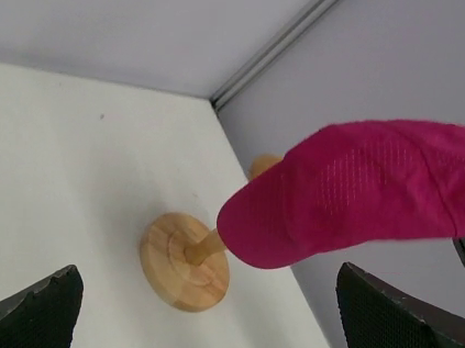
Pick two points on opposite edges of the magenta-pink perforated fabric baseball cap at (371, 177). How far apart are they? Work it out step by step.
True size ≈ 9.1 cm
Endpoints: (363, 122), (382, 240)
Size in the image = √((382 - 363)² + (240 - 122)²) = 120 px
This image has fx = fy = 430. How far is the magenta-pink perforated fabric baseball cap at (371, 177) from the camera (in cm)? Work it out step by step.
Distance = focal length · true size / size in the image = 430 · 9.1 / 120 = 32.6 cm
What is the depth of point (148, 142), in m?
0.732
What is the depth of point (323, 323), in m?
0.871
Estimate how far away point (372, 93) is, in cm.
78.7
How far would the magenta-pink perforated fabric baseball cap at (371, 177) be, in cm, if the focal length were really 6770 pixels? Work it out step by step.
Distance = focal length · true size / size in the image = 6770 · 9.1 / 120 = 513.4 cm
